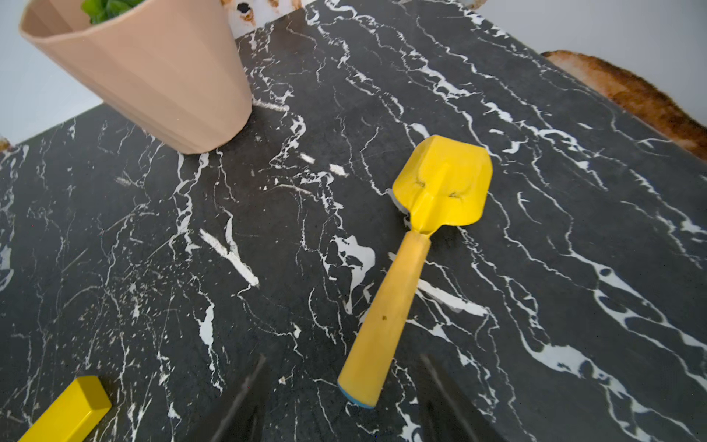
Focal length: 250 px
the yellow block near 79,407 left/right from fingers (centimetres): 17.8 to the left
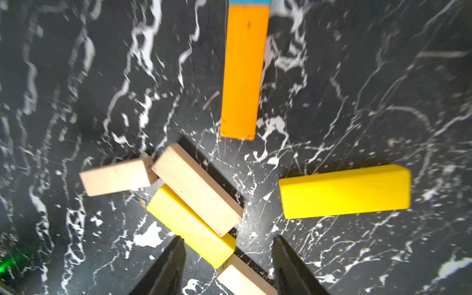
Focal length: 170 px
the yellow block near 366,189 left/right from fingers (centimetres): 10.5 to the right
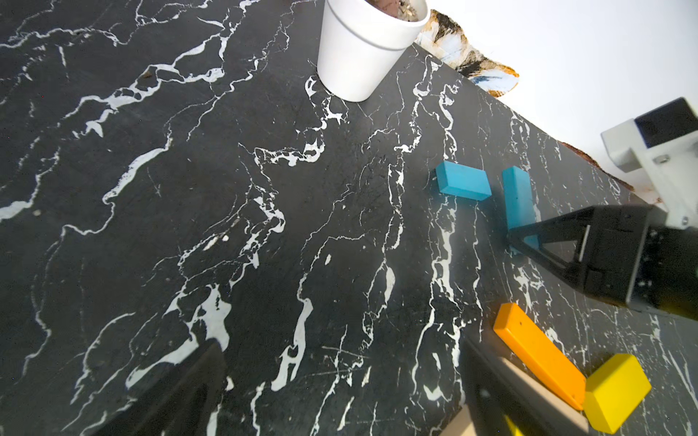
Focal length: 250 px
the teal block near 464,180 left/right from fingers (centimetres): 12.7 to the right
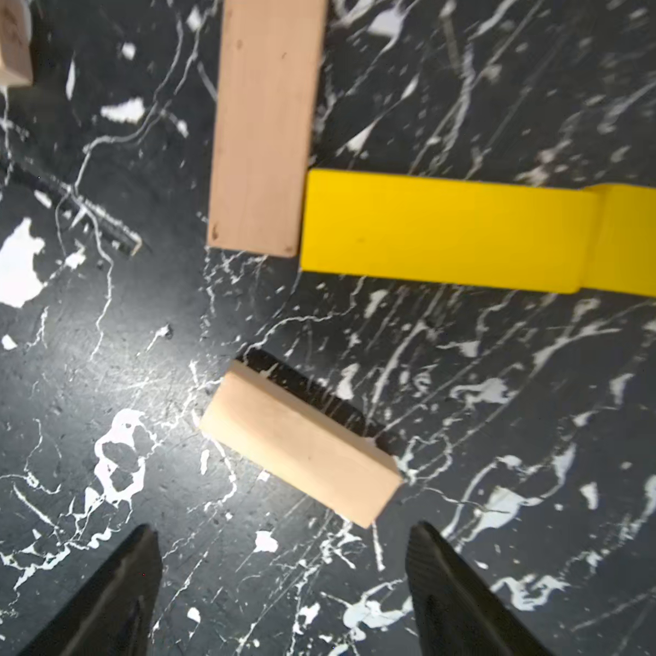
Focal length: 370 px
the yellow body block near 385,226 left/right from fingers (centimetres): 3.1 to the right
